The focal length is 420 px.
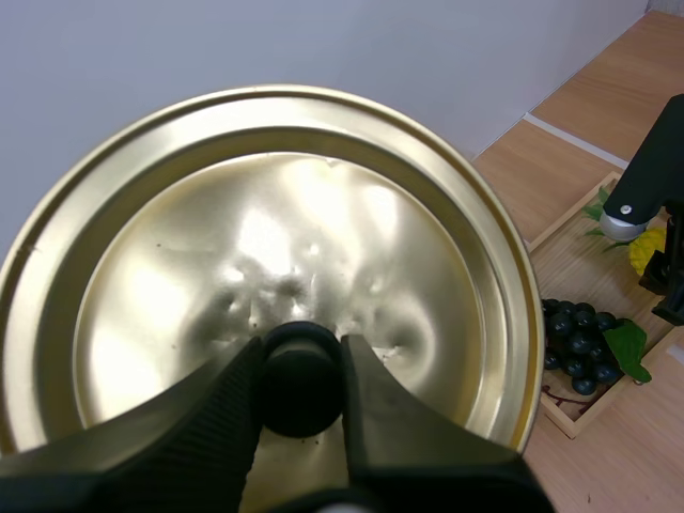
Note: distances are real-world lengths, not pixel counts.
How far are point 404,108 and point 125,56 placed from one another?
0.269m

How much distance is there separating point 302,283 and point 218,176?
0.053 m

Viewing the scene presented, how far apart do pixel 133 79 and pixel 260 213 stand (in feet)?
0.559

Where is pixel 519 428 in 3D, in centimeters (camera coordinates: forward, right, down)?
(16.0, 6.6, 6.7)

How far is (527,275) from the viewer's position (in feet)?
0.537

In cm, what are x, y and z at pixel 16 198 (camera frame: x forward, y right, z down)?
(26.2, -21.2, -3.6)

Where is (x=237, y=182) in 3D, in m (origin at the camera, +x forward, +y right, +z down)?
(0.163, -0.044, -0.029)

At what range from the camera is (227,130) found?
0.515ft

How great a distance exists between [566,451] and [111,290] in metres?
0.408

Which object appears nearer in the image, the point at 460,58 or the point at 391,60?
the point at 391,60

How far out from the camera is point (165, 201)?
0.524 feet

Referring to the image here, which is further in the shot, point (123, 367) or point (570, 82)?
point (570, 82)

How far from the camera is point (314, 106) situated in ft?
0.527

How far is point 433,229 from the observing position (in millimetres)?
170

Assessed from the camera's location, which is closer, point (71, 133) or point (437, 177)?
point (437, 177)

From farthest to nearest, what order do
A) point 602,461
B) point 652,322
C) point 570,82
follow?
point 570,82, point 652,322, point 602,461

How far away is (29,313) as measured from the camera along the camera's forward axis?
0.464 feet

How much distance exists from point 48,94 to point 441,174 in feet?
0.760

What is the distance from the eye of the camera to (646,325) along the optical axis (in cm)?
40.8

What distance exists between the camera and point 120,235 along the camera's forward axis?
15.7 cm

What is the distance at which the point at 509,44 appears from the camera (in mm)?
474

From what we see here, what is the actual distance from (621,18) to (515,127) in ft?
0.732

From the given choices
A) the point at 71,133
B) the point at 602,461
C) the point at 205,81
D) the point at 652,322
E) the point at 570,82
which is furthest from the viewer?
the point at 570,82
